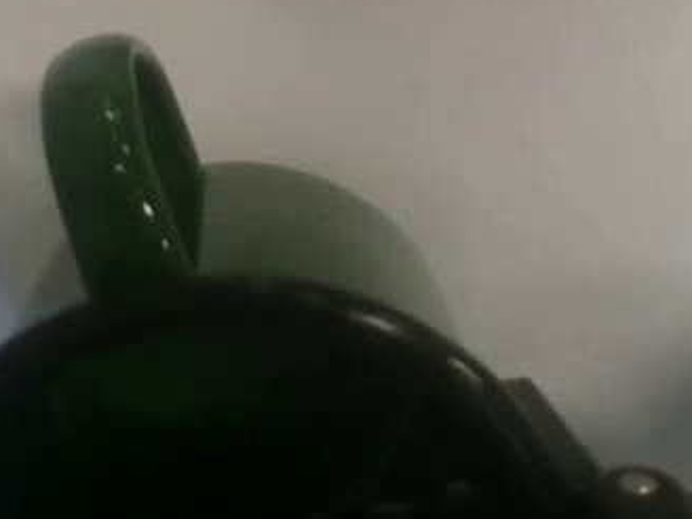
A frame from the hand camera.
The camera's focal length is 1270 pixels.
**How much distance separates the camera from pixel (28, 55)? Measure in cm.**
The camera sees pixel (28, 55) at a depth of 23.3 cm.

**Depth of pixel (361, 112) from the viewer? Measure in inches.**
Pixel (361, 112) is at a depth of 9.2 in.

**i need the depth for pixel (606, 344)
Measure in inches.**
Measured from the camera, pixel (606, 344) is 9.4 in away.

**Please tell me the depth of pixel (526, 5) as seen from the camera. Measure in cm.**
The distance between the lens and pixel (526, 5) is 23.1 cm.

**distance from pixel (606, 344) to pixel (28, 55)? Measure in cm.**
Pixel (28, 55) lies at a distance from pixel (606, 344) of about 11.9 cm.

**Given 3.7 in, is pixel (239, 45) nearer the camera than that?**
no

